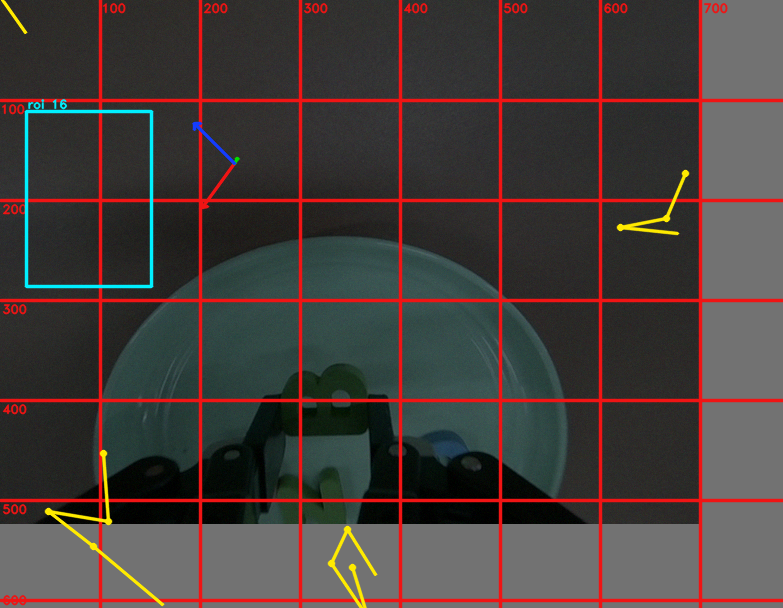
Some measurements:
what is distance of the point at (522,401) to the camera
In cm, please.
19.1

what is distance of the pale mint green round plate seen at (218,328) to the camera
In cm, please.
18.3

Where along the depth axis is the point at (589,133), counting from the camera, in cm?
18.0

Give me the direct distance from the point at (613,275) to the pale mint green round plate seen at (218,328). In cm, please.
18.1

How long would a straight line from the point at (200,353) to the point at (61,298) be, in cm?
6.3

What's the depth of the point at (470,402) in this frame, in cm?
19.9

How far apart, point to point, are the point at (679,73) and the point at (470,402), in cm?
16.9

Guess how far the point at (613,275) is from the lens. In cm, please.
19.5

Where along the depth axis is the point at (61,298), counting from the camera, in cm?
18.0

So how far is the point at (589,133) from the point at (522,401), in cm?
12.2

